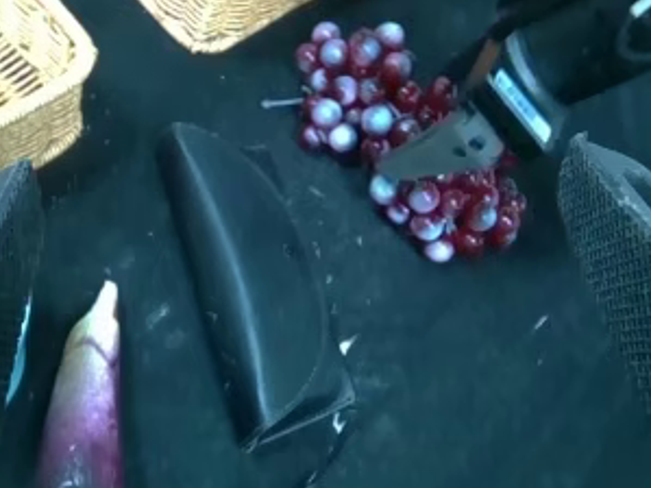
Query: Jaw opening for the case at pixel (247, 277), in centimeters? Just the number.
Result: 6.6
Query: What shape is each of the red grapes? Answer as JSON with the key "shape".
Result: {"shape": "round"}
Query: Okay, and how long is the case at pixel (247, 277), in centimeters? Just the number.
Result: 16.5
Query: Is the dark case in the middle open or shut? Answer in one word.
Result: Shut
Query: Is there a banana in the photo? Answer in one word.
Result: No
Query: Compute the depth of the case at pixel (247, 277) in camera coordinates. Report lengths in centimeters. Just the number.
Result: 36.1
